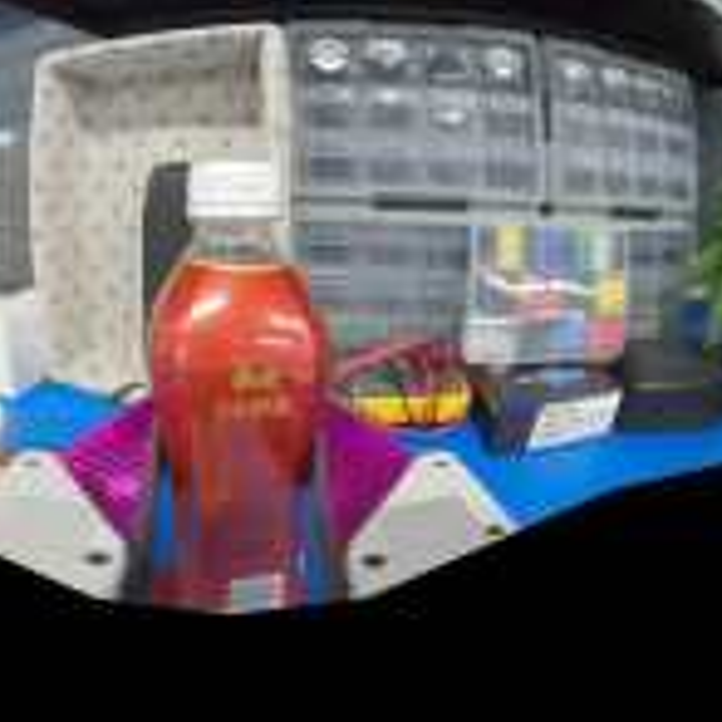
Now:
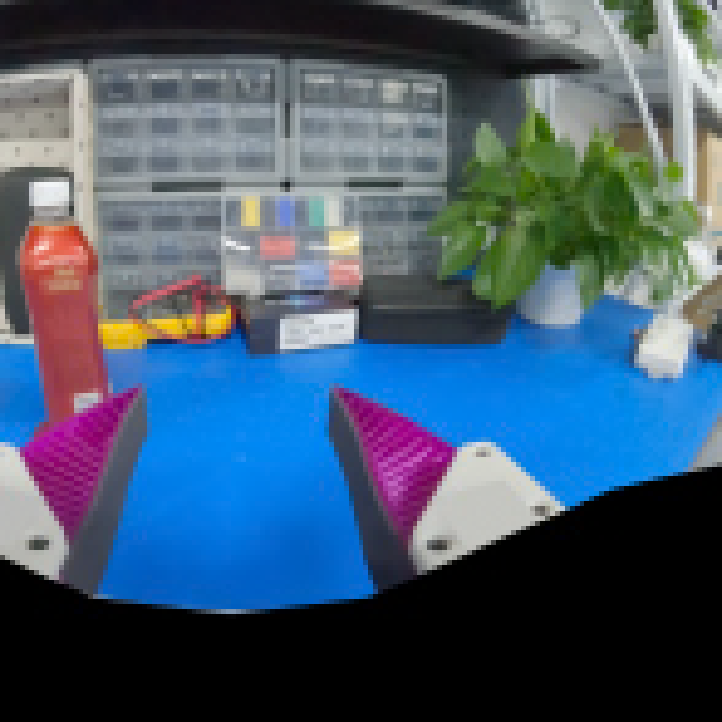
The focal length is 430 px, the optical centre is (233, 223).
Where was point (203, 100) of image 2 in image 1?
[442, 85]
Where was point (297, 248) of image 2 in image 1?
[561, 301]
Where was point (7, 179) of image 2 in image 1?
[159, 176]
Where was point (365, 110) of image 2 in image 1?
[626, 113]
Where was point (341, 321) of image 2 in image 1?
[603, 407]
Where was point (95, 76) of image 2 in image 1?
[293, 43]
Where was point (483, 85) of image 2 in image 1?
[699, 98]
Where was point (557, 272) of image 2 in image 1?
out of view
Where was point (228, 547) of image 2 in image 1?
out of view
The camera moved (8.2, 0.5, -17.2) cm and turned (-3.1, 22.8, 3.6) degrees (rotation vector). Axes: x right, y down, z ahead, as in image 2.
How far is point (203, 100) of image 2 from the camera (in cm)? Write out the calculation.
In image 1: (442, 85)
Lens distortion: too large to triangulate
Estimated depth: about 59.5 cm
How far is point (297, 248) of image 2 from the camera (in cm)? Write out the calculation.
In image 1: (561, 301)
Lens distortion: too large to triangulate
Estimated depth: about 58.2 cm
